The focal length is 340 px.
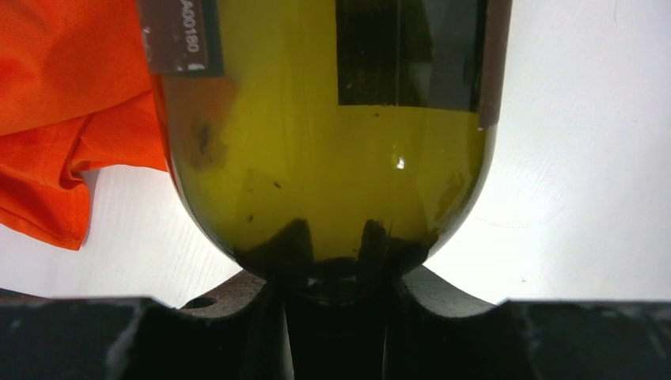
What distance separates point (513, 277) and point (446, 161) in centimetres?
30.0

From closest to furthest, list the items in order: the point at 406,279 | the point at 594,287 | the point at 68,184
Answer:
the point at 406,279 < the point at 68,184 < the point at 594,287

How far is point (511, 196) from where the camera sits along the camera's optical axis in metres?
0.304

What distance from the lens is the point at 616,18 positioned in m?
0.273

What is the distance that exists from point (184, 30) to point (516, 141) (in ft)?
0.942

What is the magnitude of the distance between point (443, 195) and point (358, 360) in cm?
5.6

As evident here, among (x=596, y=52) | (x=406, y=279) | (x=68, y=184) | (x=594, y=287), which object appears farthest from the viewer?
(x=594, y=287)

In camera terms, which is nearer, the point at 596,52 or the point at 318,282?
the point at 318,282

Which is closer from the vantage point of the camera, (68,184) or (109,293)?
(68,184)

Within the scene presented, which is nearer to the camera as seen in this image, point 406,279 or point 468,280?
point 406,279

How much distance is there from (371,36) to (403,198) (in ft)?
0.112

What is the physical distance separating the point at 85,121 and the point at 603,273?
457 mm

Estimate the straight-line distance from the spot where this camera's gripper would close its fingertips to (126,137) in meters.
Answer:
0.160

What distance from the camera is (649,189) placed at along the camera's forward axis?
0.319 m

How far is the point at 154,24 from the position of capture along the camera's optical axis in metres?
0.071

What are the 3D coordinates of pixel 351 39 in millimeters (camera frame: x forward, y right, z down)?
(64, 2, -28)

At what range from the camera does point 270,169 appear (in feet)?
0.240

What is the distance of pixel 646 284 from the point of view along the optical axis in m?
0.349

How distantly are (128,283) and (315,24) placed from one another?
298mm

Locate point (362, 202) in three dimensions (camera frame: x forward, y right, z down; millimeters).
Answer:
(75, 5, 2)

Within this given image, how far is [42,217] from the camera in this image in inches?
9.71

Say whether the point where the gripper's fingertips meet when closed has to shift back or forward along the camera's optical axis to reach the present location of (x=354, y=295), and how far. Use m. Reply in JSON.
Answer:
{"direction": "back", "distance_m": 0.061}

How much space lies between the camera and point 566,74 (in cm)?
28.0

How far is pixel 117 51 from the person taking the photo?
7.25 inches

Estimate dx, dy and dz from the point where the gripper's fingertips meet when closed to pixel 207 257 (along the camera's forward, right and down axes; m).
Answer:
(0.135, -0.109, 0.037)

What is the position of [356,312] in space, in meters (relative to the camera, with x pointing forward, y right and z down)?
(0.092, 0.004, 0.033)

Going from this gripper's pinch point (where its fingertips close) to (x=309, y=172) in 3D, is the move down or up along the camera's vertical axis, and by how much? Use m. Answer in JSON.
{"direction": "up", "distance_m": 0.022}
